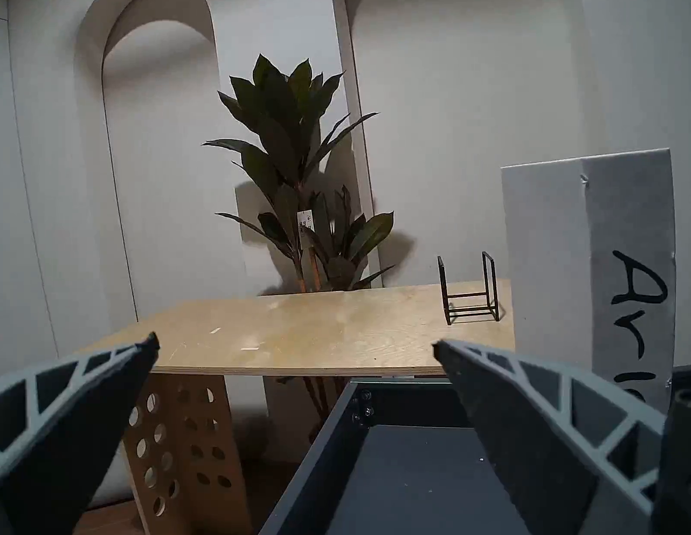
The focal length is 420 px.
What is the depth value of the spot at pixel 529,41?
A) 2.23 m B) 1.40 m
B) 1.40 m

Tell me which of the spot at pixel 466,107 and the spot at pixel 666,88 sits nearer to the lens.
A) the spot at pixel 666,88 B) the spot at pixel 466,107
A) the spot at pixel 666,88

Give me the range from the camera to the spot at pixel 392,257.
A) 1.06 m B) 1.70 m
B) 1.70 m

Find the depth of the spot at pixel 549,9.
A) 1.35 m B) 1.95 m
A) 1.35 m

